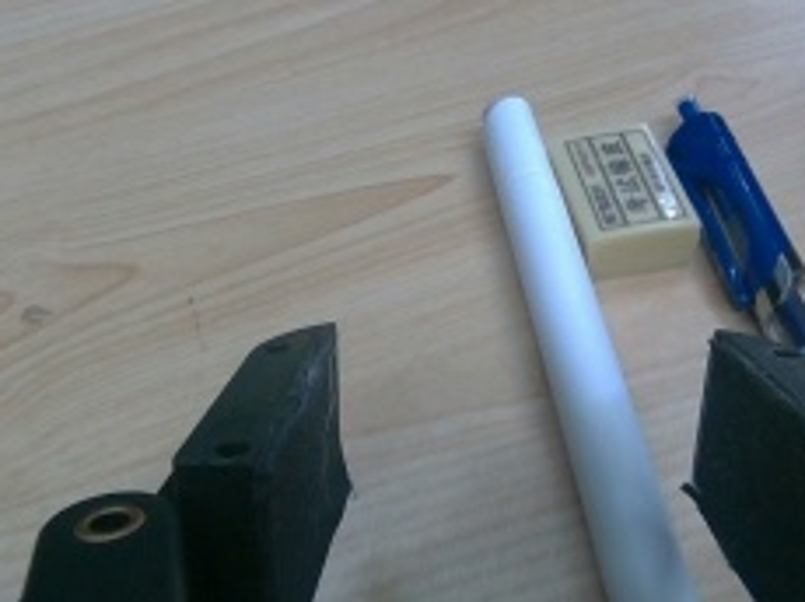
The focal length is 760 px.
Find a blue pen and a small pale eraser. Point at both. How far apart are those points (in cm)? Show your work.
Blue pen: pixel (757, 264), depth ≈ 14.5 cm
Small pale eraser: pixel (635, 215), depth ≈ 14.8 cm
Gap in the image plane ≈ 2.5 cm
Depth gap = 14.8 - 14.5 = 0.3 cm
Total distance = sqrt(gap in the image plane^2 + depth gap^2) = sqrt(2.5^2 + 0.3^2) = 2.5 cm
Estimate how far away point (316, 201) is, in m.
0.173
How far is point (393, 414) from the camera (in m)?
0.139
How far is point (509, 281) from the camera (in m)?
0.156
